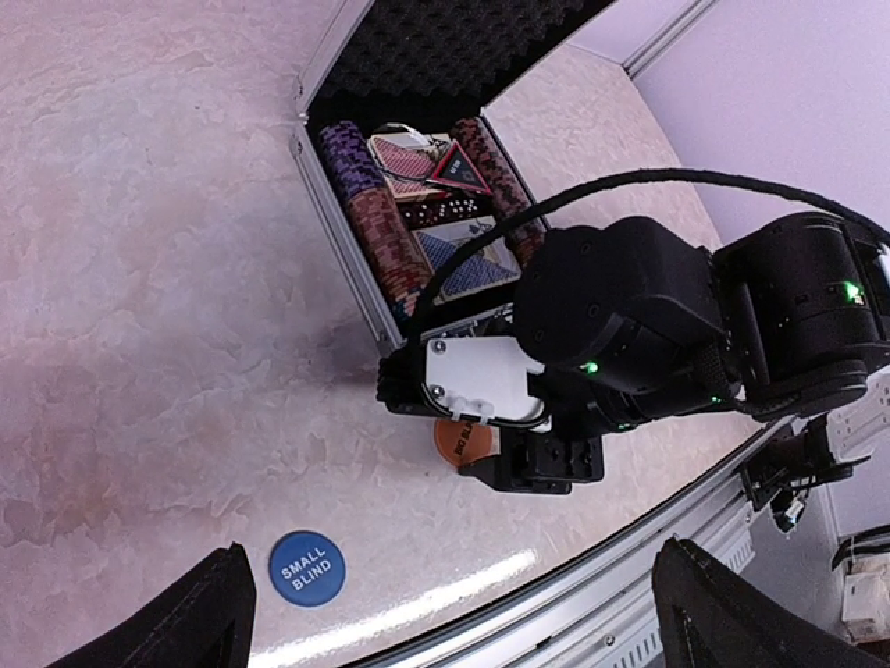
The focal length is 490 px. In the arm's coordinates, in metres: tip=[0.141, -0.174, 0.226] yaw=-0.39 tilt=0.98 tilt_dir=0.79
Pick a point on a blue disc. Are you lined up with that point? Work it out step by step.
Blue disc: at (308, 568)
Going straight down, the gripper lands at: (277, 550)
Offset right in the picture ~ 0.021 m
Offset up in the picture ~ -0.011 m
Picture right, in the arm's axes = (cos(yaw), sin(yaw)) = (cos(-0.39), sin(-0.39)) = (0.925, -0.380)
Picture up, in the arm's axes = (-sin(yaw), cos(yaw)) = (0.380, 0.925)
Move = offset right * picture right + offset up * picture up = 0.021 * (0.925, -0.380) + (-0.011) * (0.380, 0.925) = (0.015, -0.018) m
Target = tip + move = (0.141, -0.174) + (0.015, -0.018) = (0.156, -0.192) m
Distance to move = sqrt(0.015**2 + (-0.018)**2) = 0.023 m
Lined up (within 0.02 m)? 0.023 >= 0.02, so no
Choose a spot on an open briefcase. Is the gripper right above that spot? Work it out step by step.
Open briefcase: at (349, 266)
Going straight down, the gripper lands at: (277, 550)
Offset right in the picture ~ 0.035 m
Offset up in the picture ~ 0.204 m
Picture right, in the arm's axes = (cos(yaw), sin(yaw)) = (cos(-0.39), sin(-0.39)) = (0.925, -0.380)
Picture up, in the arm's axes = (-sin(yaw), cos(yaw)) = (0.380, 0.925)
Move = offset right * picture right + offset up * picture up = 0.035 * (0.925, -0.380) + 0.204 * (0.380, 0.925) = (0.110, 0.175) m
Target = tip + move = (0.141, -0.174) + (0.110, 0.175) = (0.251, 0.001) m
Distance to move = sqrt(0.110**2 + 0.175**2) = 0.207 m
Lined up (within 0.02 m)? 0.207 >= 0.02, so no
